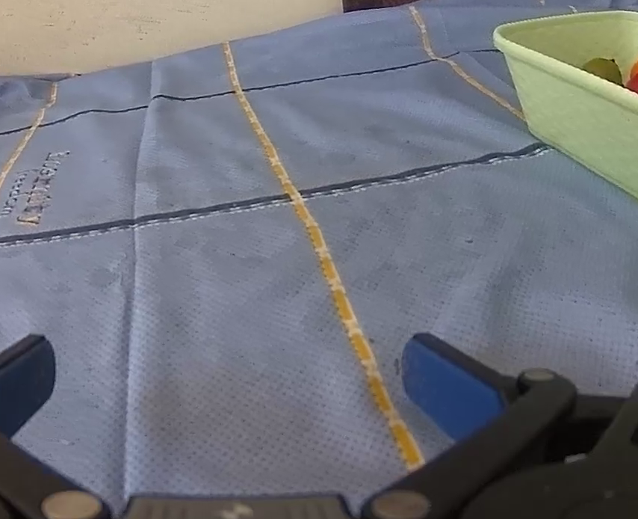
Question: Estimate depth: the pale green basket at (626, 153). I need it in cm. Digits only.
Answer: 22.3

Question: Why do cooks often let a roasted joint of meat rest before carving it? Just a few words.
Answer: So it keeps its juices

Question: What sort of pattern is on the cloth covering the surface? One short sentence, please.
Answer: It has yellow and dark lines crossing each other, with white dashes alongside some of them.

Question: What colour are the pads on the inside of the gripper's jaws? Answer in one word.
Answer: Blue

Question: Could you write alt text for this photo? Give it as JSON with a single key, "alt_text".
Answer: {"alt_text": "A robot gripper's open jaws over a cloth-covered surface, with part of a plastic container at the right edge."}

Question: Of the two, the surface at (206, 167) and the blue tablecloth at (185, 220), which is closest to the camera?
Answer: blue tablecloth at (185, 220)

